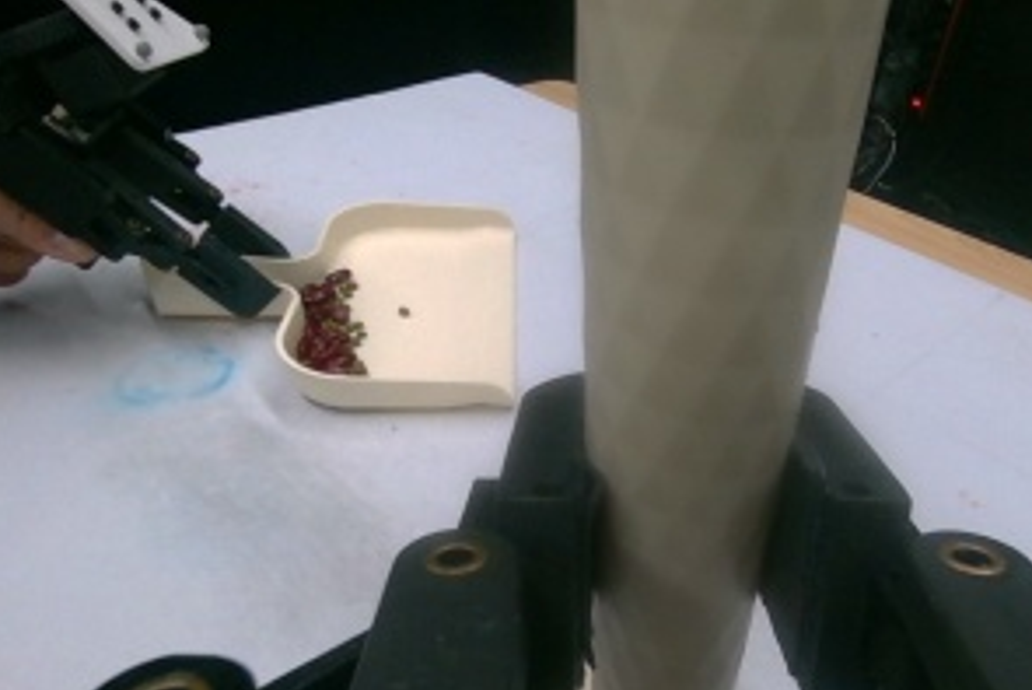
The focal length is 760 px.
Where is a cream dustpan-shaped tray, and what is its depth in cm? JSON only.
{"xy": [425, 253], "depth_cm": 43.7}
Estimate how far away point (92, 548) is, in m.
0.266
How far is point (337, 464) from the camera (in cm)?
30.5
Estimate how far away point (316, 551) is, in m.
0.270
